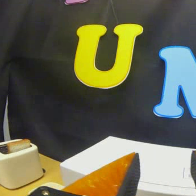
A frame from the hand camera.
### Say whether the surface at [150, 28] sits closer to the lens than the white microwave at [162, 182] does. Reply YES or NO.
NO

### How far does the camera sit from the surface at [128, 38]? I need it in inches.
about 27.1 in

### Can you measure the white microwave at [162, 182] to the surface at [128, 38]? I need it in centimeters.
about 58.9 cm

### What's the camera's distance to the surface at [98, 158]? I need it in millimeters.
about 462 mm

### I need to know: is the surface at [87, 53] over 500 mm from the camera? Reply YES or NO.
YES

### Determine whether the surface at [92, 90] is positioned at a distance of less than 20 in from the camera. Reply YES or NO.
NO

